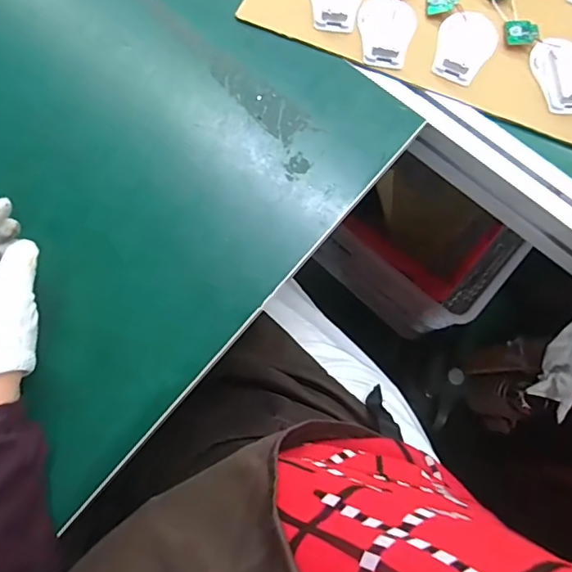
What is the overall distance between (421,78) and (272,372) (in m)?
0.33

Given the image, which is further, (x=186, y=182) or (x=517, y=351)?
(x=517, y=351)

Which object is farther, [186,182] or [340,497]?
[186,182]

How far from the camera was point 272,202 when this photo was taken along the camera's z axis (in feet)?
1.35

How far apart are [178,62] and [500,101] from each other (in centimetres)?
30.2

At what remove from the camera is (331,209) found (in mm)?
410

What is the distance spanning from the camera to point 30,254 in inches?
13.78

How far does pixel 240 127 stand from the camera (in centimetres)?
42.4

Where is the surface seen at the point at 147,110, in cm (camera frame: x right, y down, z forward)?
(-12.3, -15.7, 42.1)

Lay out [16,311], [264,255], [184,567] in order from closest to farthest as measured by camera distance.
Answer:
[184,567] < [16,311] < [264,255]

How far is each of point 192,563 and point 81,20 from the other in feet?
1.45

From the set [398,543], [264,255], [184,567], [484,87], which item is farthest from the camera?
[484,87]

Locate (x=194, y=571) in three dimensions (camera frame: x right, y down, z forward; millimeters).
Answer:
(-41, 124, 233)

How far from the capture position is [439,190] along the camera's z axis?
88.2 centimetres

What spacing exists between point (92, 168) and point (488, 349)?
78.7cm

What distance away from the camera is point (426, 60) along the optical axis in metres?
0.44

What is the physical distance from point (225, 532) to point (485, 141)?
384mm

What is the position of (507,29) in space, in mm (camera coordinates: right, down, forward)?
(213, -247, 446)

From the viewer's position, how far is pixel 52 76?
411 millimetres

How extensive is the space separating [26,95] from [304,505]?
388 millimetres

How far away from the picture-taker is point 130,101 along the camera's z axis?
0.42 metres

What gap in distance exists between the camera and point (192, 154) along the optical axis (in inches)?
16.40

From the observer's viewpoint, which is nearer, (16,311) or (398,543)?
(398,543)
